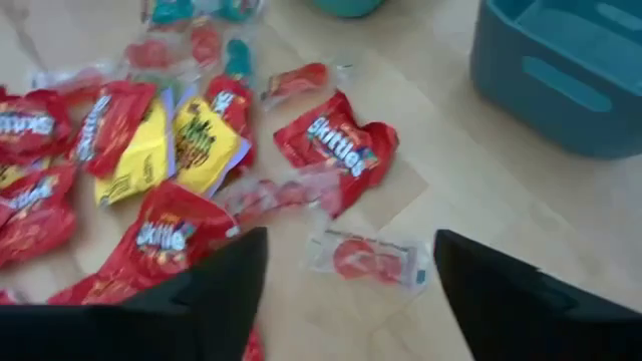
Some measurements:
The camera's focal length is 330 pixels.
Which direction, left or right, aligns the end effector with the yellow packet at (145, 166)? From what I can see, left.
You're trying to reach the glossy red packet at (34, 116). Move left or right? Looks like left.
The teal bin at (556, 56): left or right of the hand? Looks like right.
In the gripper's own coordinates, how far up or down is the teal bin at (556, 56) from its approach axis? Shift 58 mm up.
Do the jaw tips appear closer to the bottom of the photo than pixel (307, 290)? No.
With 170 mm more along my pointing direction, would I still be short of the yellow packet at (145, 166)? no
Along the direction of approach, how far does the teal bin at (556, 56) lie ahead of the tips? About 75 mm.
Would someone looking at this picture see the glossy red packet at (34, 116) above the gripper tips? Yes.
